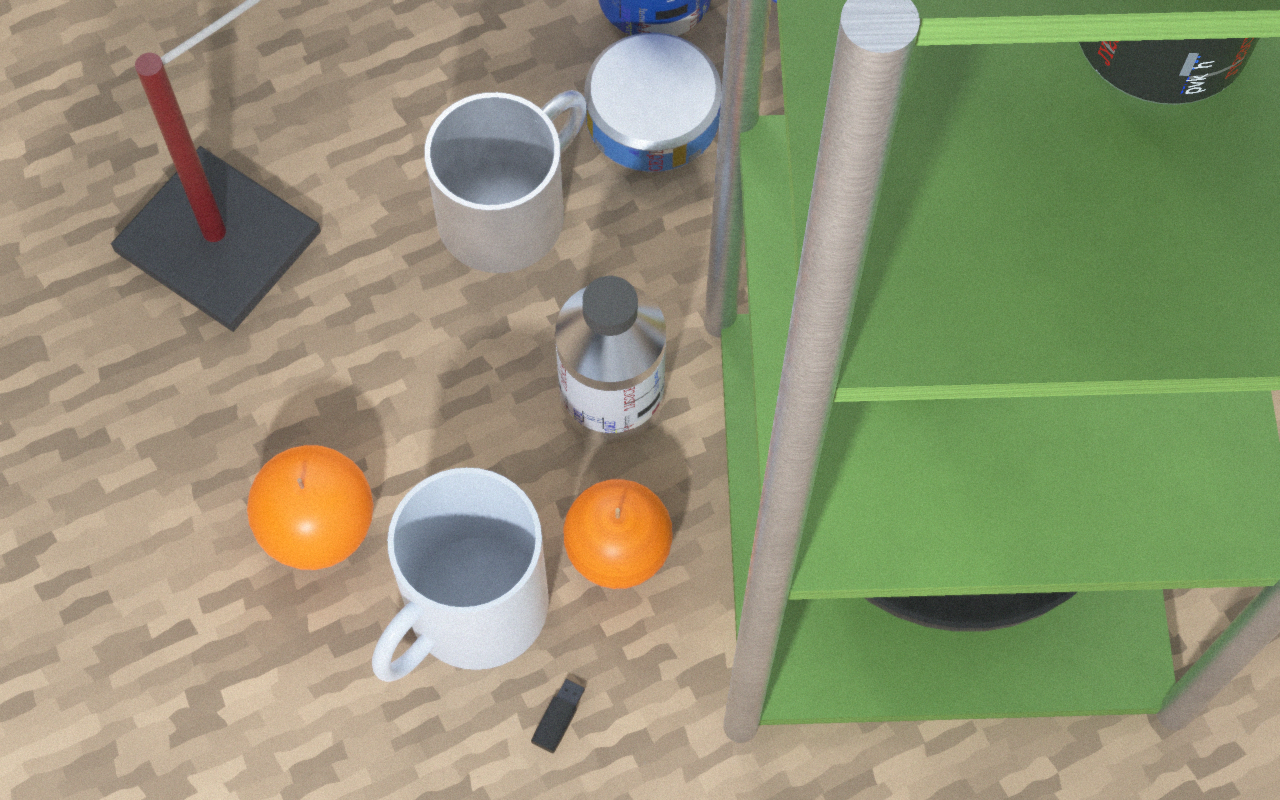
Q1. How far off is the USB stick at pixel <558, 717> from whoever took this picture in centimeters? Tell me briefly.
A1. 113.1 cm, roughly.

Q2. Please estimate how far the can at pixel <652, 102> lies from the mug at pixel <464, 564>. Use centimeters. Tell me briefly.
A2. The distance is about 31.0 cm.

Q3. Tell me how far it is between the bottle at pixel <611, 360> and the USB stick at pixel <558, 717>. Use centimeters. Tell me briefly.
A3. My estimate is 20.0 cm.

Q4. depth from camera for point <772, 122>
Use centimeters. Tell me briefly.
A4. I'd say 101.7 cm.

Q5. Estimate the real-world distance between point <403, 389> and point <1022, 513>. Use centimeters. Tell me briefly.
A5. I get 42.8 cm.

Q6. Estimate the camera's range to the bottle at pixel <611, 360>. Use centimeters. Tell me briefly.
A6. Roughly 111.8 cm.

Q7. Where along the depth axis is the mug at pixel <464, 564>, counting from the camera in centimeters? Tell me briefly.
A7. Somewhere near 117.0 cm.

